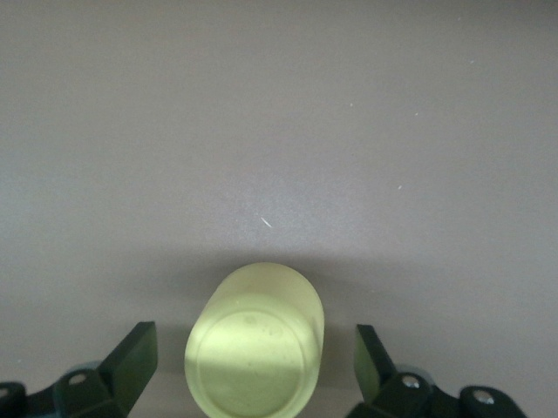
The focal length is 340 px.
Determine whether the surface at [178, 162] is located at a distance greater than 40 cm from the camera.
No

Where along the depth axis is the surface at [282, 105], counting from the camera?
Around 23 cm

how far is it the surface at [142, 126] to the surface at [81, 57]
Around 7 cm

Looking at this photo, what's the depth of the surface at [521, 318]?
Around 21 cm

